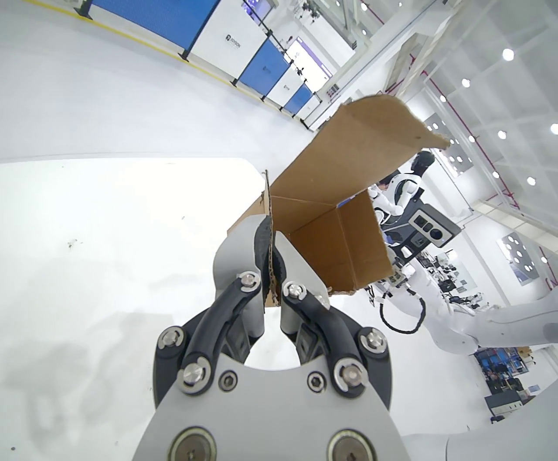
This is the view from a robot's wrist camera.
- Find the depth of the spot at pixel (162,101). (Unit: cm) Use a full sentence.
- The distance between the lens and the spot at pixel (162,101) is 189.6 centimetres.
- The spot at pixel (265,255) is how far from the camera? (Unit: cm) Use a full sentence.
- Along the camera's viewing axis, the spot at pixel (265,255) is 11.3 centimetres out.
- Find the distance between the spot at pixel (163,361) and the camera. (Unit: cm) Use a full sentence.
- The spot at pixel (163,361) is at a depth of 6.4 centimetres.
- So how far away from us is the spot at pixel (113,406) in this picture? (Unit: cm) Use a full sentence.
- The camera depth at the spot at pixel (113,406) is 18.8 centimetres.
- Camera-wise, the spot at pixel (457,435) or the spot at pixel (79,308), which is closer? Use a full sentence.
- Comparing the spot at pixel (457,435) and the spot at pixel (79,308), the smaller distance from the camera belongs to the spot at pixel (79,308).
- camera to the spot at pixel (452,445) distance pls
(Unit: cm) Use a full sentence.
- From the lens, the spot at pixel (452,445) is about 29.6 centimetres away.
